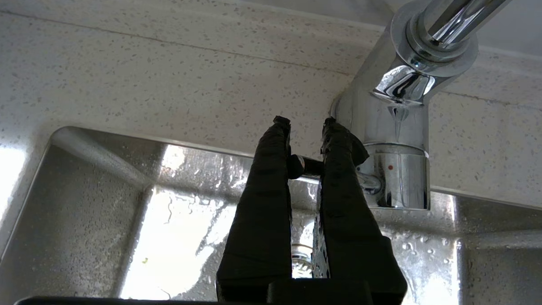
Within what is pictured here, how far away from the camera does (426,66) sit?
5.57 inches

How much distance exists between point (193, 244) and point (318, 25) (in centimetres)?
32.4

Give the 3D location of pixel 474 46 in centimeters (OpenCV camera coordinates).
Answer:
(9.9, -5.1, 14.1)

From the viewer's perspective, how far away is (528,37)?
217 millimetres

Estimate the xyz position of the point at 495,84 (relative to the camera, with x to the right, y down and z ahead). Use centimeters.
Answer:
(18.8, -5.7, 24.2)

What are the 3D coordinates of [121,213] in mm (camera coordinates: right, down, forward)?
(-191, 78, 370)

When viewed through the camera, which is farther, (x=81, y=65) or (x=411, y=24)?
(x=81, y=65)

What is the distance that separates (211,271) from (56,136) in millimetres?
259

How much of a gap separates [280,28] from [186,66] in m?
0.08

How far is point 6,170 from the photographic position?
218 mm

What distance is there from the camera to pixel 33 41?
24.4 centimetres

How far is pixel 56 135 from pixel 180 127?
10.2cm

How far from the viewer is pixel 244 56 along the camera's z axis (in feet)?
0.81

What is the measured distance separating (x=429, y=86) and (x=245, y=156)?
14.0cm

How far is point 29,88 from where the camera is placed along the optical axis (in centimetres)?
23.5

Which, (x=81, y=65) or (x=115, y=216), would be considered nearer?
(x=81, y=65)

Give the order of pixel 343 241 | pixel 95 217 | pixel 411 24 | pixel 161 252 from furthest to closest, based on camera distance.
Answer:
1. pixel 161 252
2. pixel 95 217
3. pixel 411 24
4. pixel 343 241

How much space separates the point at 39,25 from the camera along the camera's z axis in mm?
248

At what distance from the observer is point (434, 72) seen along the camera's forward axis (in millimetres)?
142

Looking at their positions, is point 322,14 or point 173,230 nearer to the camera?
point 322,14

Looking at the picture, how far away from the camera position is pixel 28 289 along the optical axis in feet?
0.79

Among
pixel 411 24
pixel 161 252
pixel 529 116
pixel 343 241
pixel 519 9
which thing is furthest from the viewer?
pixel 161 252

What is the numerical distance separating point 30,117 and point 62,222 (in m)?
0.10
